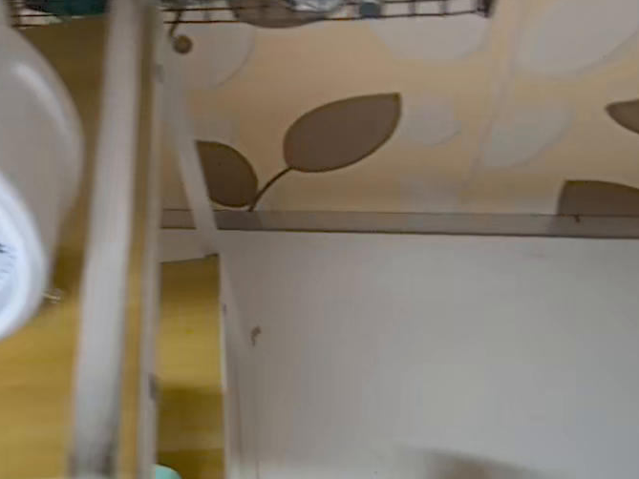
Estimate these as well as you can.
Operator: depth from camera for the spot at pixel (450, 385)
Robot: 0.534 metres
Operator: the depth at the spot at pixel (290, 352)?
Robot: 0.548 metres
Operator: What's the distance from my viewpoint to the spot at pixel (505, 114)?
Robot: 0.557 metres
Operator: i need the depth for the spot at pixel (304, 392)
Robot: 0.527 metres
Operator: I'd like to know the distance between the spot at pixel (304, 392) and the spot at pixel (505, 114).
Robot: 0.256 metres
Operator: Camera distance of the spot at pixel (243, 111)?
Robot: 0.554 metres
